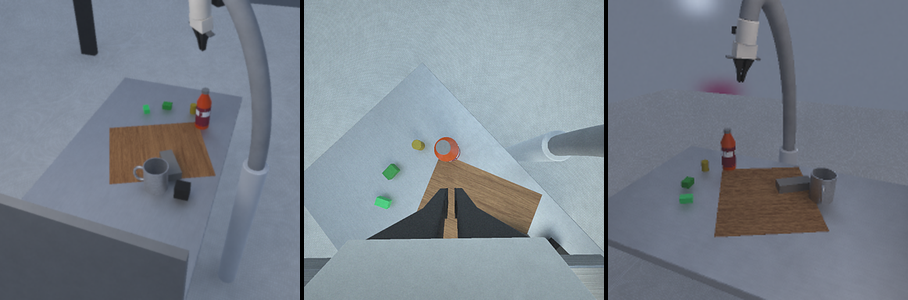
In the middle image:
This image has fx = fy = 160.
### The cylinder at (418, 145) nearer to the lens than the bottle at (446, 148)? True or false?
false

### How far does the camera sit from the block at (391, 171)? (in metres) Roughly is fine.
The depth is 0.49m.

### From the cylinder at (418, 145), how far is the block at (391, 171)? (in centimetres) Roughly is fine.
Best guess: 12cm.

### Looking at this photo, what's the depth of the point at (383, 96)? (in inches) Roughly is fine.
I'd say 52in.

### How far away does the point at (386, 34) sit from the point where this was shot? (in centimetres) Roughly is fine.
Roughly 136cm from the viewpoint.

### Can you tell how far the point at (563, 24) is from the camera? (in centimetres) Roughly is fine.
Roughly 126cm.

